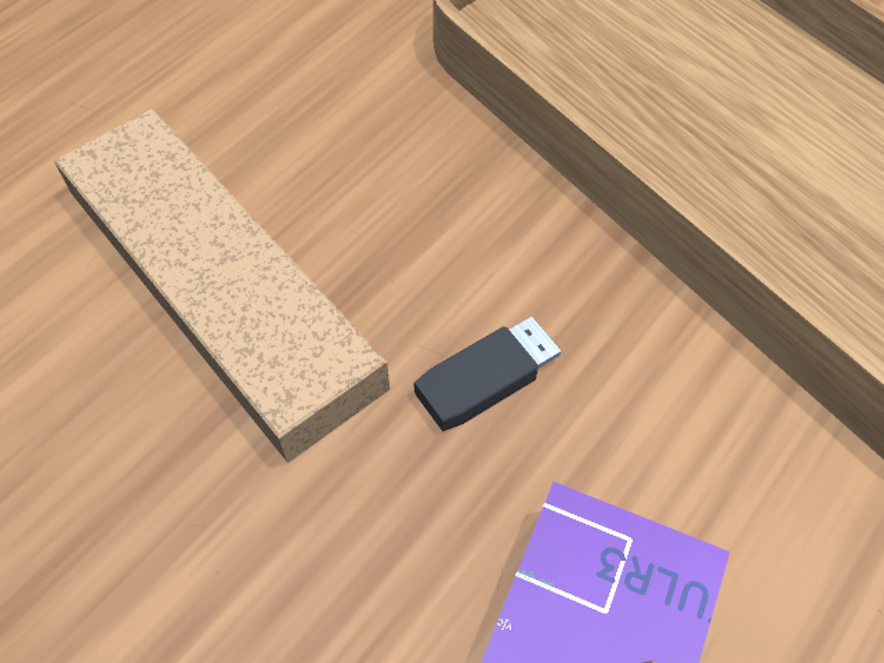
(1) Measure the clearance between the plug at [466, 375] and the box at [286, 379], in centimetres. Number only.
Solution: 0.7
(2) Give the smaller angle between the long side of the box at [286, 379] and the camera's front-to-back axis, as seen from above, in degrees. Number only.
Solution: 39
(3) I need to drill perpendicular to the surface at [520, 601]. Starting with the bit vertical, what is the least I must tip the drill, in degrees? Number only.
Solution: 0
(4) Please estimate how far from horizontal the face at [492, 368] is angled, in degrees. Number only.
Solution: 0
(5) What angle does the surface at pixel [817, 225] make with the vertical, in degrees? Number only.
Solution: 90
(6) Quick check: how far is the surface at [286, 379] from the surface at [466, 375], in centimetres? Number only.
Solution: 4.9
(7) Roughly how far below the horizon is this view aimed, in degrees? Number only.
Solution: 58
